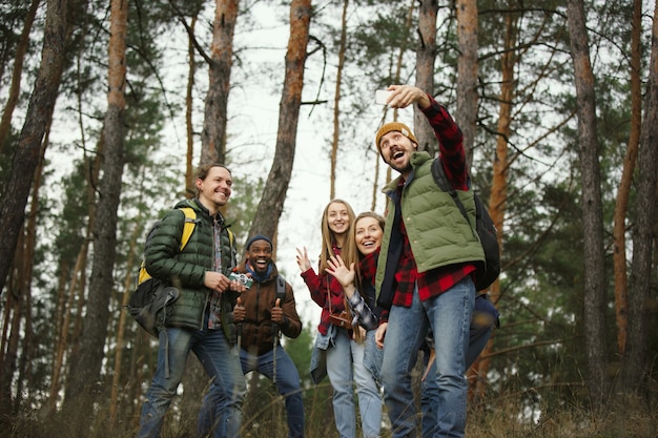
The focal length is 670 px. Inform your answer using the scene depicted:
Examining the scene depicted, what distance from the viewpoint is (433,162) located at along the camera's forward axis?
369 cm

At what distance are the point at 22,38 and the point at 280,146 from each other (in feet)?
19.1

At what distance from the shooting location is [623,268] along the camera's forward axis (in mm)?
11523

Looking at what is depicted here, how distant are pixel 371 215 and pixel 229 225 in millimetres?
1020

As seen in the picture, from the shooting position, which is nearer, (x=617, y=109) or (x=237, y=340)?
(x=237, y=340)

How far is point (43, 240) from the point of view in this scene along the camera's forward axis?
23.5 m

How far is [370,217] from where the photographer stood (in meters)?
4.84

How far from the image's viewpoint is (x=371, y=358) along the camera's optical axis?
463cm

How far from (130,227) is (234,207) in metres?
3.92

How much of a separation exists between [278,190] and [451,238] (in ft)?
14.7

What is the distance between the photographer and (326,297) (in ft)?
16.7

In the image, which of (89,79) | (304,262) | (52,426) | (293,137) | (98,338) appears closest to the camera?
(52,426)

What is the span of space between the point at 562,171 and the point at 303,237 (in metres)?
8.74

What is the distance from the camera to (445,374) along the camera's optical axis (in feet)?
10.9

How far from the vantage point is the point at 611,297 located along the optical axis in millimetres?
16062

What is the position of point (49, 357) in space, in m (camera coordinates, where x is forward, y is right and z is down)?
(28.23, -11.74, 5.84)

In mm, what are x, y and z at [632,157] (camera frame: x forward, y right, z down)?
(11531, 5211, -1066)

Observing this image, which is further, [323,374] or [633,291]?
[633,291]

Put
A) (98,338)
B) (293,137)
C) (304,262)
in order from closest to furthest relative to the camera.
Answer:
(304,262)
(293,137)
(98,338)

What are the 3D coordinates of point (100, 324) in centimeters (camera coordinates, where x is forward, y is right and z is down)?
(1005, -342, 157)

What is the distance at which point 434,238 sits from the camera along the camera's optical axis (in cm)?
347

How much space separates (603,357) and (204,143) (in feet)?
18.8

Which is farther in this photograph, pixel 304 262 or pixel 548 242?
pixel 548 242
